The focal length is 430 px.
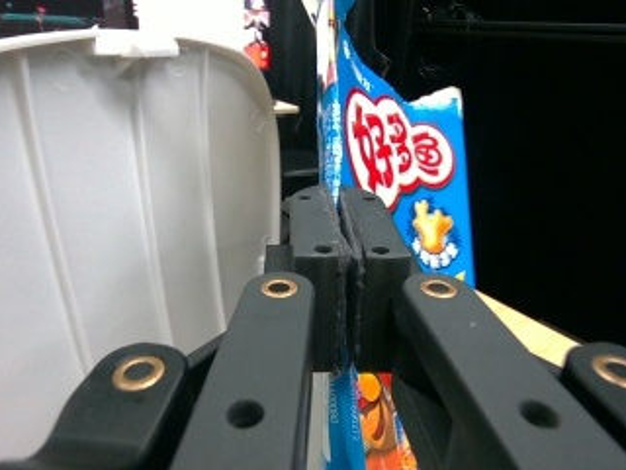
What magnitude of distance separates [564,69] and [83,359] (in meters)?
1.264

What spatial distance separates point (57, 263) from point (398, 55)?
1.519 metres

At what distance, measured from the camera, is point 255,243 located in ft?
0.655

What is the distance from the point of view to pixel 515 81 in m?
1.199

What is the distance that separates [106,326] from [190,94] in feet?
0.252

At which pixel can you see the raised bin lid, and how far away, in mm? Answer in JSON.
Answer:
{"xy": [73, 196], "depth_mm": 103}

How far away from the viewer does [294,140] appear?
243.0 centimetres

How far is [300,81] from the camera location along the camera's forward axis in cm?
233.5

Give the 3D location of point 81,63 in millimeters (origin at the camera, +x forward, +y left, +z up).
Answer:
(95, 53, 39)

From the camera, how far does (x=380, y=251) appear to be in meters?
0.088

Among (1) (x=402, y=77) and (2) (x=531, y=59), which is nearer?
(2) (x=531, y=59)

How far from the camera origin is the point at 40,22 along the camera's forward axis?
134.2 cm

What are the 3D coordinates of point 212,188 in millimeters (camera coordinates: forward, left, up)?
(160, 38, 17)

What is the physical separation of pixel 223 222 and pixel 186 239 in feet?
0.078

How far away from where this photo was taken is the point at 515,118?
1209 millimetres

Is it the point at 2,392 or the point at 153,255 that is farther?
the point at 153,255

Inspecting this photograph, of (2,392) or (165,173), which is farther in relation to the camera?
(165,173)

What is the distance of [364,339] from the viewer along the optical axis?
0.088 metres
